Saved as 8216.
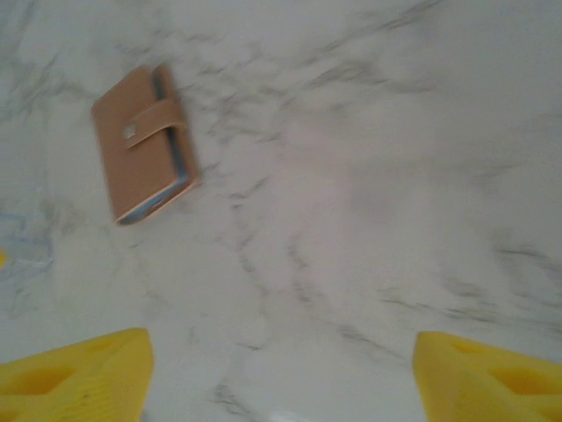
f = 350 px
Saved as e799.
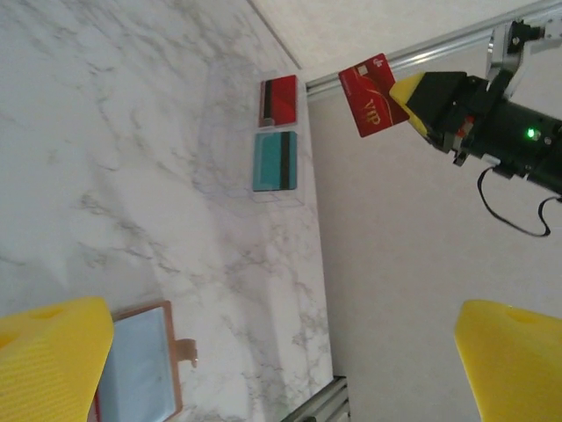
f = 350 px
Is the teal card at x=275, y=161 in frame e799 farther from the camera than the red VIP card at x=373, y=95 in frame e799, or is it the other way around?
The teal card

